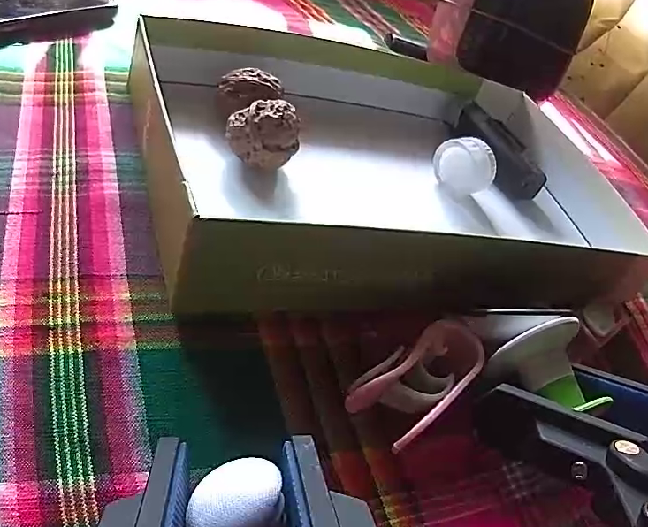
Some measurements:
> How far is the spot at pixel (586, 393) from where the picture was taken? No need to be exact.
Around 0.16 meters.
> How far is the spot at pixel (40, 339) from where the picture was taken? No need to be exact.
Around 0.13 meters.
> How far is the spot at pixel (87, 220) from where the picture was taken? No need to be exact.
Around 0.17 meters.
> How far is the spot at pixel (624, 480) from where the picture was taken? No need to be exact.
Around 0.11 meters.
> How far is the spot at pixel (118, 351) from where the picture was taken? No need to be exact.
Around 0.14 meters.
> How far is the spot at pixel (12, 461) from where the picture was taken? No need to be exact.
Around 0.11 meters.
